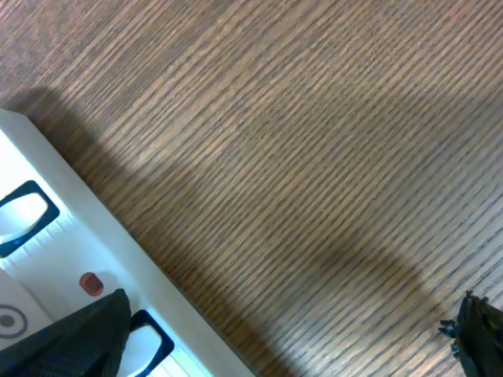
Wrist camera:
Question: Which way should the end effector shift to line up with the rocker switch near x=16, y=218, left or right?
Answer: left

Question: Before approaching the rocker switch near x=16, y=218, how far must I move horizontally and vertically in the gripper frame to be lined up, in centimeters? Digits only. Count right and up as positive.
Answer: -8.4, 2.0

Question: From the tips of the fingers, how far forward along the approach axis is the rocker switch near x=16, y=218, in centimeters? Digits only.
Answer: 1.6

